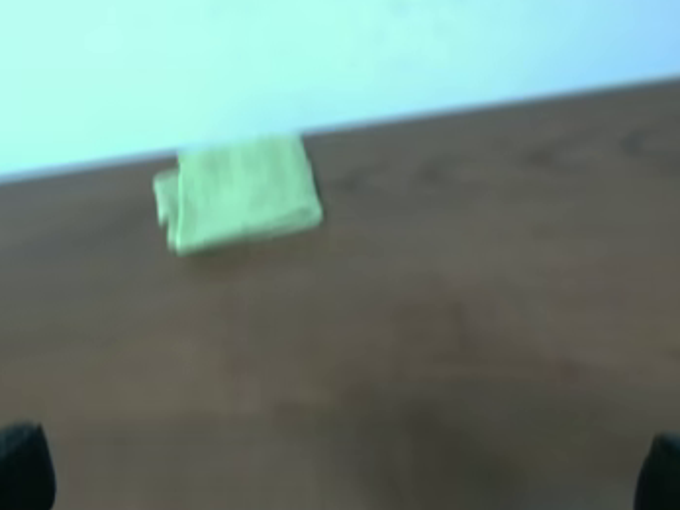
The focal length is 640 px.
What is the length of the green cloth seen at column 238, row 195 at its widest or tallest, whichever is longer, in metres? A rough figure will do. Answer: Estimated 0.16 metres.
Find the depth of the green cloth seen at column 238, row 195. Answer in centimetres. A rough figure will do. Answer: Its depth is about 63 centimetres.
